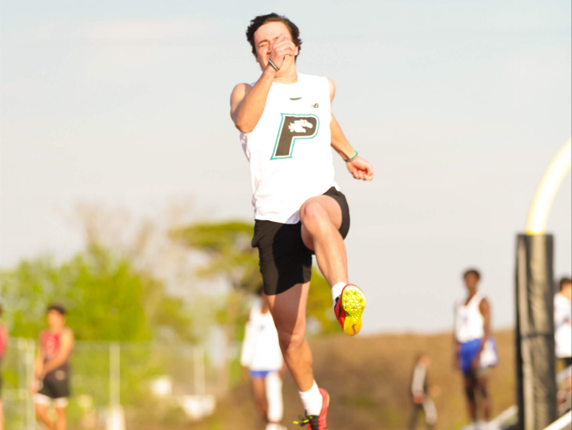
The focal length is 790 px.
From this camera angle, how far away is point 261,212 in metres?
5.19

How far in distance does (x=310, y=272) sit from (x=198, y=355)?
22199 mm

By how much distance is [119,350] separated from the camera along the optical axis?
2220cm

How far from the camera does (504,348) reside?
84.4ft

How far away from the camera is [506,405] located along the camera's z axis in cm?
2177

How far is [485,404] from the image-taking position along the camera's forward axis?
11.3 metres

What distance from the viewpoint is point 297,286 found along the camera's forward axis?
527cm

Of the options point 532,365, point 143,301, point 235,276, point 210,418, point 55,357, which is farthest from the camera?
point 235,276

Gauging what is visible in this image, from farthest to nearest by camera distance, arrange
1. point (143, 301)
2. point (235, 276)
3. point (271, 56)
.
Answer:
point (235, 276) → point (143, 301) → point (271, 56)

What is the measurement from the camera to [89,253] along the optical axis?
35.2 metres

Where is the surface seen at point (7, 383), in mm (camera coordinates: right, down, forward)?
(-6711, 4050, 19062)

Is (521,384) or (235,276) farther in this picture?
(235,276)

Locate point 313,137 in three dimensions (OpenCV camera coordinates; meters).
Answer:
(0.18, -0.50, 5.10)

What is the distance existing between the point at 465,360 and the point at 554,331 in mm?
2647

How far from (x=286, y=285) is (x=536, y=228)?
15.1 ft

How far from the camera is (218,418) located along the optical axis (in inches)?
958

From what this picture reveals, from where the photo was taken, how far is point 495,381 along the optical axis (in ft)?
78.0

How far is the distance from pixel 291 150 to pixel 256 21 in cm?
90

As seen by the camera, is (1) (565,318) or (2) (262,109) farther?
(1) (565,318)

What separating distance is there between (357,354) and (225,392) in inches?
185

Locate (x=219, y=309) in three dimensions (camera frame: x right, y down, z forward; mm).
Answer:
(-4075, 5774, 48219)

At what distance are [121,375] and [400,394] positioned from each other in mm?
8037

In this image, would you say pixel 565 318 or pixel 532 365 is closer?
pixel 532 365
